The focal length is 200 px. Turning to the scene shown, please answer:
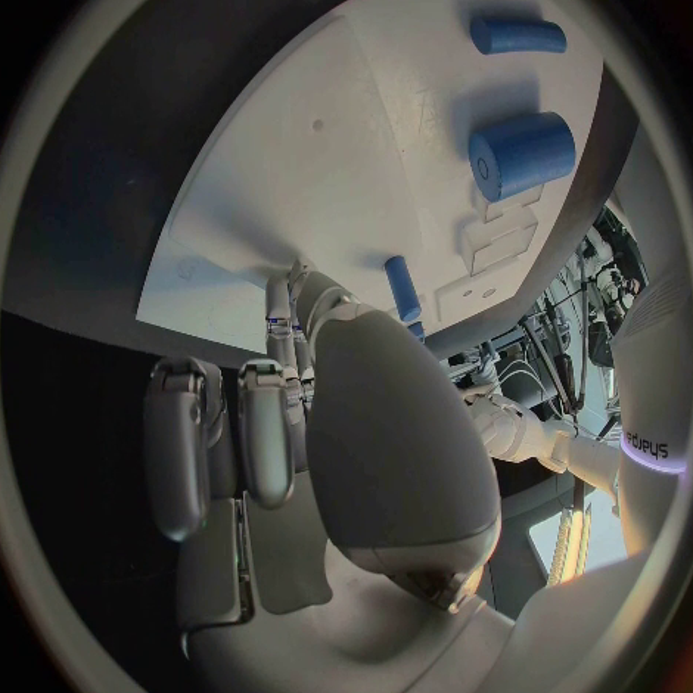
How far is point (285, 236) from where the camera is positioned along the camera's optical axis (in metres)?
0.108

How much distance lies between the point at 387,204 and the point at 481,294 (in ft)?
0.716

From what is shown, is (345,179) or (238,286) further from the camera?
(238,286)

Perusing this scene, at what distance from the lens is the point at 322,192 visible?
3.59 inches

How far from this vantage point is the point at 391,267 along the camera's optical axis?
13.7 centimetres

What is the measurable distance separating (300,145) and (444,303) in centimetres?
23.5

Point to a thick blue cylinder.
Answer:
(519,149)

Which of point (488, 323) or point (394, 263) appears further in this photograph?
point (488, 323)

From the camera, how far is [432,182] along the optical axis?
0.326 feet

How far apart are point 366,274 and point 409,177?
2.90 inches

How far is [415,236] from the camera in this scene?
0.422ft

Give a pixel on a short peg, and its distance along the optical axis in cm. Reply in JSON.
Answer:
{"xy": [403, 286], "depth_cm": 13.0}

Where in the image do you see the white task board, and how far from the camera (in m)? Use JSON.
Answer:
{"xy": [335, 127], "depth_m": 0.066}

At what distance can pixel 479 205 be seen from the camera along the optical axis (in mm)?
110

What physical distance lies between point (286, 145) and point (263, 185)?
0.066 ft

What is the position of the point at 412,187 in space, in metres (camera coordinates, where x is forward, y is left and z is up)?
(0.103, -0.040, 0.077)

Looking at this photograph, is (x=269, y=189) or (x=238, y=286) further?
(x=238, y=286)

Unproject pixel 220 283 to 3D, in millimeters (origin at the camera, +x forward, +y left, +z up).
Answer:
(128, 94, 38)

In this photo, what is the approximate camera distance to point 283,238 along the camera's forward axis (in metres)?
0.108

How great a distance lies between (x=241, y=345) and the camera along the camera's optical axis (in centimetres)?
21.7
